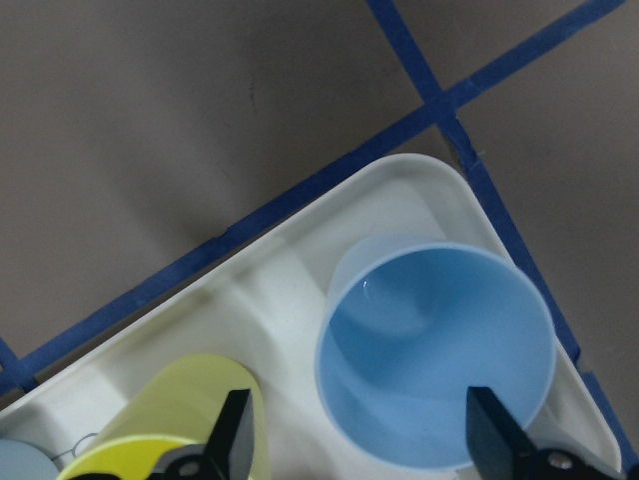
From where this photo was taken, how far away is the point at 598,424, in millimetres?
240 mm

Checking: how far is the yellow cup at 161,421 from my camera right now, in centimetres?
15.4 cm

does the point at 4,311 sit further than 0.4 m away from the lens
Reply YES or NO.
NO

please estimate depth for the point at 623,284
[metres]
0.236 m

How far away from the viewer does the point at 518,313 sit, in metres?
0.161 m

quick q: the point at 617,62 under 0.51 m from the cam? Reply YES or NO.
YES

